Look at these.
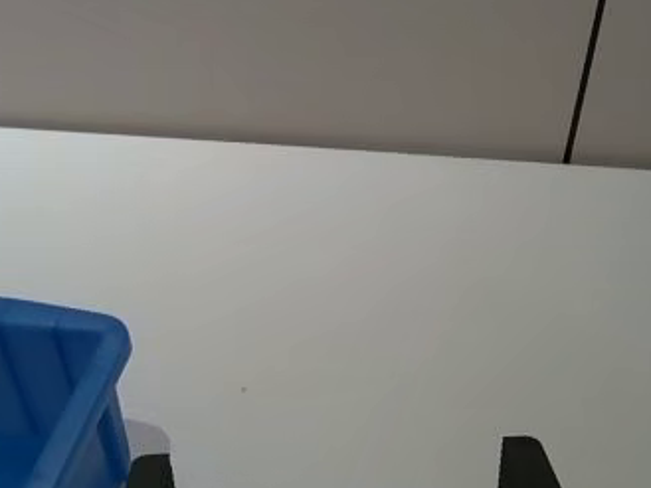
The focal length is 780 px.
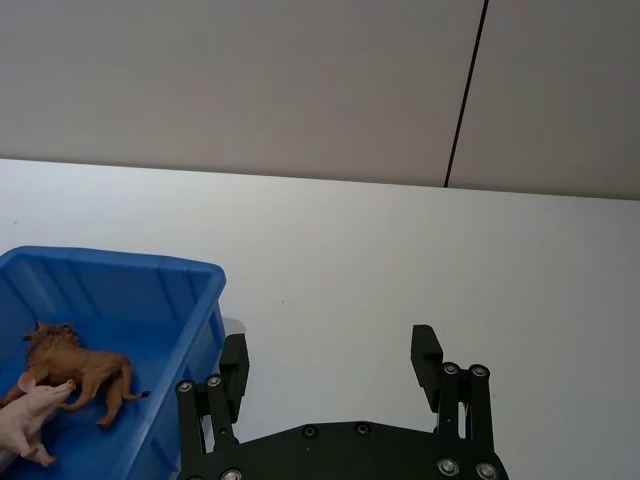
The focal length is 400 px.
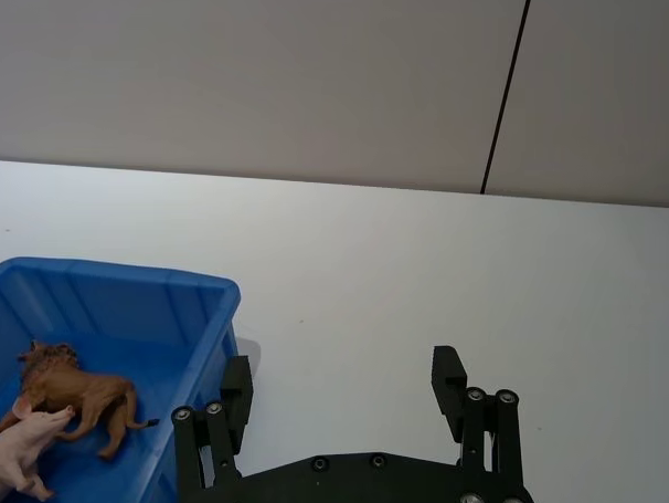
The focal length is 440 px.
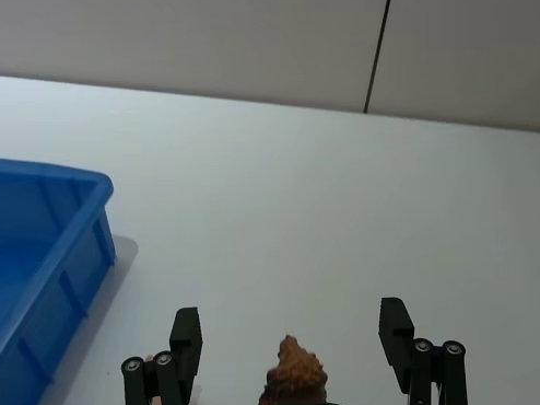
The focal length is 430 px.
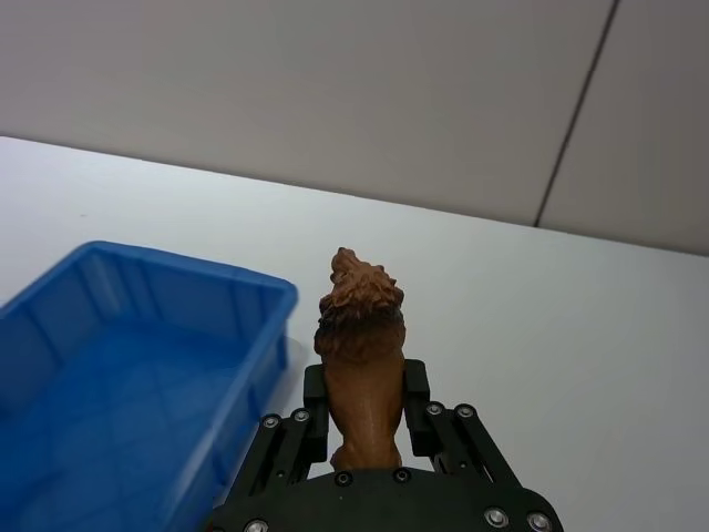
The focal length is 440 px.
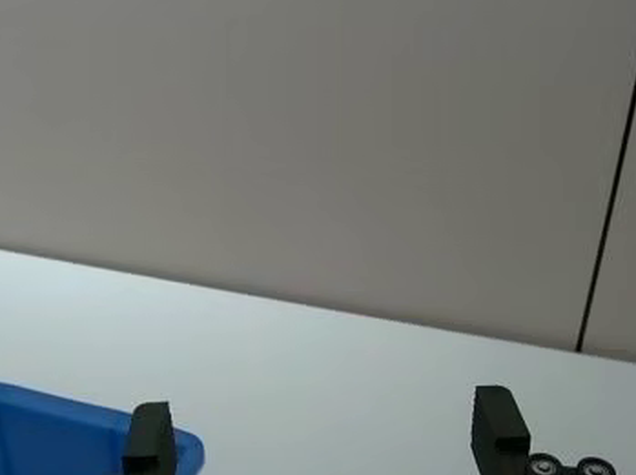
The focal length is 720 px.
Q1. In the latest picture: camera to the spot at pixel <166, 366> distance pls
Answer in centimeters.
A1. ~53.3 cm

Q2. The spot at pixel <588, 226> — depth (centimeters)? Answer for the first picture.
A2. ~45.4 cm

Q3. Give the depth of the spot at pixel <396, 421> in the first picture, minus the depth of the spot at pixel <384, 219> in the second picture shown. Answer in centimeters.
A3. -10.6 cm

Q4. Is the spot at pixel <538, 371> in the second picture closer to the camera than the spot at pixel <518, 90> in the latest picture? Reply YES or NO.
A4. YES

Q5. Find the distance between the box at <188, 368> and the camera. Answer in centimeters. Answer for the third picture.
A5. ~23.9 cm

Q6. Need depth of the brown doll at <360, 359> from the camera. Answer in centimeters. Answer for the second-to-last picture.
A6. ~15.8 cm

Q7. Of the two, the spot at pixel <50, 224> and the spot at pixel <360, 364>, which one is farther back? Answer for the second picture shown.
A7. The spot at pixel <50, 224>

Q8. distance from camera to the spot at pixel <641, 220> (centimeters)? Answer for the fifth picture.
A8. ~47.3 cm

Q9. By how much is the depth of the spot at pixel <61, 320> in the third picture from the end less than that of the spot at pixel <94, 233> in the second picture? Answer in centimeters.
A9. 16.9 cm

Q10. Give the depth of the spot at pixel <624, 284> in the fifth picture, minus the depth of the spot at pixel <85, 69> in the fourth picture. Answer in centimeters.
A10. -9.6 cm

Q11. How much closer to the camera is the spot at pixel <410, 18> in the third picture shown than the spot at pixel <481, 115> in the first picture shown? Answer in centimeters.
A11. 9.6 cm

